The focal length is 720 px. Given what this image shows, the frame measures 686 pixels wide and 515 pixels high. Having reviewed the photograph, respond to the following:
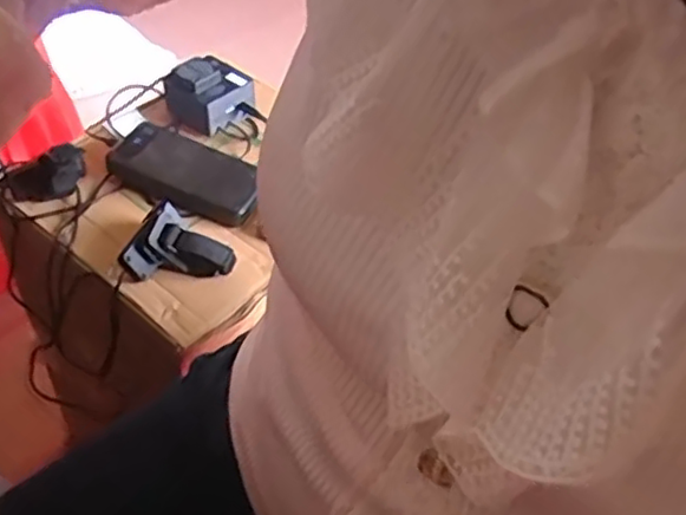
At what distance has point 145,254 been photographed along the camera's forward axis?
64.5 centimetres

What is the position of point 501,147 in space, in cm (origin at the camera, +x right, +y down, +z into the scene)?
(4.2, -2.9, 19.2)

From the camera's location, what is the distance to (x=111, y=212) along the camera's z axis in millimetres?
716

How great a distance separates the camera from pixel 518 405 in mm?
200

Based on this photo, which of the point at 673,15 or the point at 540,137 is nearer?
the point at 673,15

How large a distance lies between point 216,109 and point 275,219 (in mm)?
534

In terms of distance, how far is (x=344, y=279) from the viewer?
251 mm

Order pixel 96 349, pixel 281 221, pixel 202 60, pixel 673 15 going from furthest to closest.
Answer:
1. pixel 202 60
2. pixel 96 349
3. pixel 281 221
4. pixel 673 15

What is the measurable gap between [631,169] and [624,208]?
0.49 inches

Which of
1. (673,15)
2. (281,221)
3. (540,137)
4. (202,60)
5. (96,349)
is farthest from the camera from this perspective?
(202,60)

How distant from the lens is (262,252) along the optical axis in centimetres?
68.7

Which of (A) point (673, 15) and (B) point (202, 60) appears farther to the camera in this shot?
(B) point (202, 60)

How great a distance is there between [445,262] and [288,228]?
90mm

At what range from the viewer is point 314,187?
22.0cm

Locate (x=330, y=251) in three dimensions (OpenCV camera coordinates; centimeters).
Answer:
(-0.5, -0.2, 25.2)

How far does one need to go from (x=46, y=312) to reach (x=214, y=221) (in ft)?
0.59

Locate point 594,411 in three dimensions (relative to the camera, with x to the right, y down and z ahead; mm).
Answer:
(60, 36, 171)

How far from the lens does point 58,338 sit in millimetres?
693

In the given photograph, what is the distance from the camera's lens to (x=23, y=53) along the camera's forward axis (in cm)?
28.8

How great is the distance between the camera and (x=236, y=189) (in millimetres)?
719

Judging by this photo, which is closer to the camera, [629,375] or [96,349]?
[629,375]

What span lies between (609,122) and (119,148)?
62.3cm

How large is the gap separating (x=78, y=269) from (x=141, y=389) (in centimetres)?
13.1
